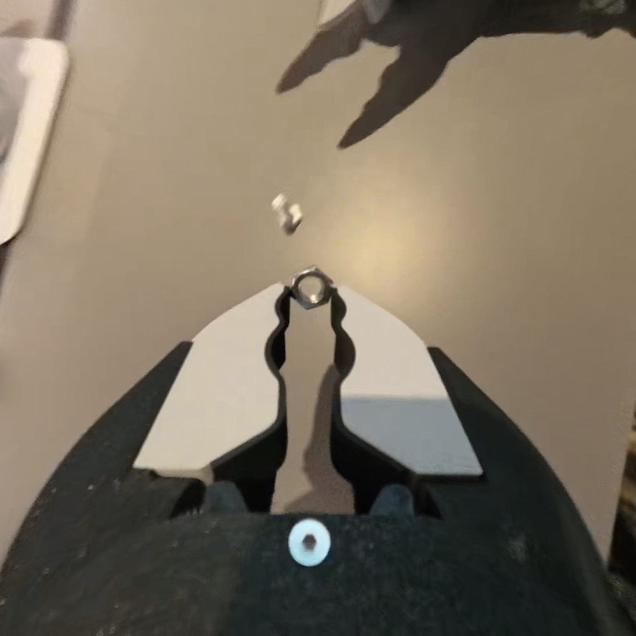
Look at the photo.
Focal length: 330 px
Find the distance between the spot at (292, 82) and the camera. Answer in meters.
0.303 m.
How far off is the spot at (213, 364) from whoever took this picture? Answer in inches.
3.4 in.
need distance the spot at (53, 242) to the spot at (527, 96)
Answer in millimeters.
458 mm.
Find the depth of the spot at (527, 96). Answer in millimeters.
265 mm.
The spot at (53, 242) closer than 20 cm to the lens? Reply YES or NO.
NO.
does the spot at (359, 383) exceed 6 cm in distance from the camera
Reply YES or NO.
YES.
